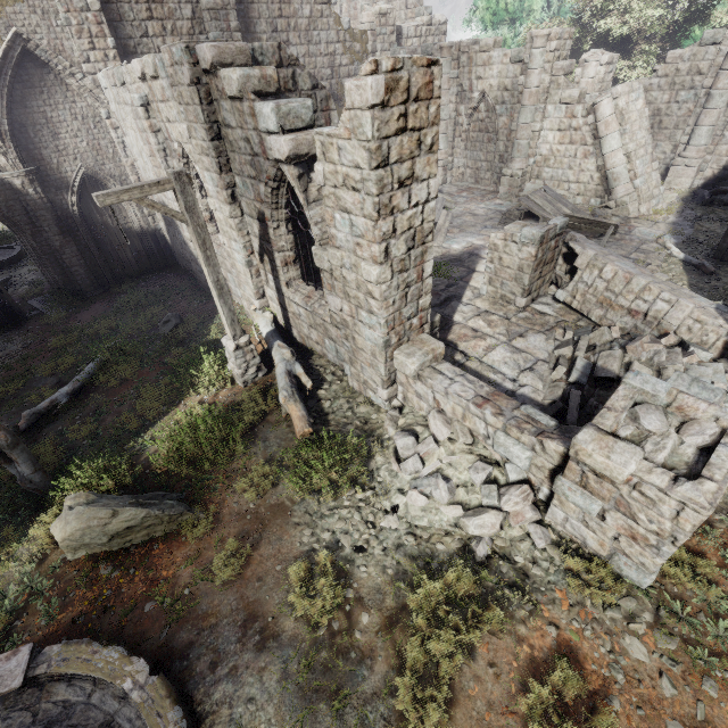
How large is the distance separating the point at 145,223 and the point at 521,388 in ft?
57.3

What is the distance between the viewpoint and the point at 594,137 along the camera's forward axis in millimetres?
14633

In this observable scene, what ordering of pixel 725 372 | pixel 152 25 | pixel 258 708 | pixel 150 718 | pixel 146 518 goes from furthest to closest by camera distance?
1. pixel 152 25
2. pixel 725 372
3. pixel 146 518
4. pixel 258 708
5. pixel 150 718

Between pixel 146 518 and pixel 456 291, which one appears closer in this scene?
pixel 146 518

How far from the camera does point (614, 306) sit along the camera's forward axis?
28.1 feet

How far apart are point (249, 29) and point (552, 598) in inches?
877

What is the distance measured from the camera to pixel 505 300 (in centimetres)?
1010

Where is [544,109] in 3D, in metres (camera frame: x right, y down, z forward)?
(7.65, -10.79, 15.45)

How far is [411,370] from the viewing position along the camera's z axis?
266 inches

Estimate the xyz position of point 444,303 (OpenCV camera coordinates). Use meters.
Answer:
(2.31, -1.75, 10.48)

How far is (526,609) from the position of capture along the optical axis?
463cm

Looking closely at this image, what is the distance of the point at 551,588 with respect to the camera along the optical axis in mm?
4785

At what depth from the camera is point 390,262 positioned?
580cm

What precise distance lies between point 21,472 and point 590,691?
9.10m

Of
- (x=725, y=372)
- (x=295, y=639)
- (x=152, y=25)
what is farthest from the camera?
(x=152, y=25)

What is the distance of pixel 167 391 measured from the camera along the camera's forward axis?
930 cm

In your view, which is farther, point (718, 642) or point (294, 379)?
point (294, 379)

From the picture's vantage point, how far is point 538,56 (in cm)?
1445

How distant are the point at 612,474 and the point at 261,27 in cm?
2155

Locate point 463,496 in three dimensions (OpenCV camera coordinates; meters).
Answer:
(1.57, 2.09, 5.73)

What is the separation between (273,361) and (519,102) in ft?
52.0

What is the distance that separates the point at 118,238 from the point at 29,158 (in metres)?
3.75

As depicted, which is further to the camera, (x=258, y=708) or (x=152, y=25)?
(x=152, y=25)
